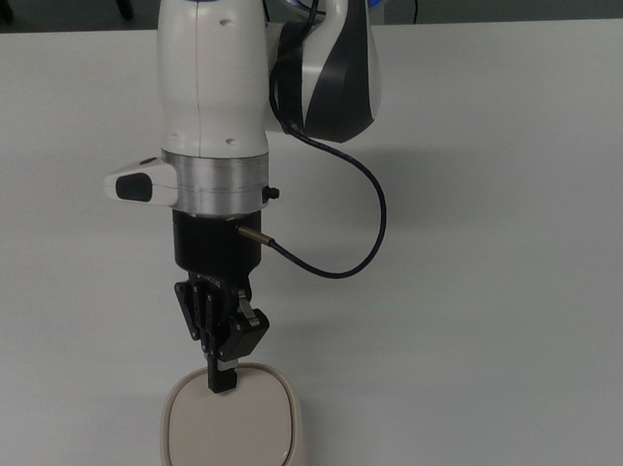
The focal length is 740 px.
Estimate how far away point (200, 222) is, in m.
0.62
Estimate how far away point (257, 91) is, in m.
0.59
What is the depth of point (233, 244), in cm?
62.6
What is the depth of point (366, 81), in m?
0.66
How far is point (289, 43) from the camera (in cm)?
64.5
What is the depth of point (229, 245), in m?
0.62
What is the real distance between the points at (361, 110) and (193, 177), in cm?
16.6
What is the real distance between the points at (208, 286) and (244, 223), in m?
0.08
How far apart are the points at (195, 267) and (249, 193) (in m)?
0.08
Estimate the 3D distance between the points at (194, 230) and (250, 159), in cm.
7.7
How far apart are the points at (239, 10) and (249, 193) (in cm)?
14.1
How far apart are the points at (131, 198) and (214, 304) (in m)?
0.11
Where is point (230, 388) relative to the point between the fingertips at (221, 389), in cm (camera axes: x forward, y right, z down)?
-0.9, 1.1, -0.2
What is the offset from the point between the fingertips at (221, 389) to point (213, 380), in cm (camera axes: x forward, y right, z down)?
-1.4, -0.4, -1.0
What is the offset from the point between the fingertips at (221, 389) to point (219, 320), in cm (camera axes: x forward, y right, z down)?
-4.8, 0.9, -6.7
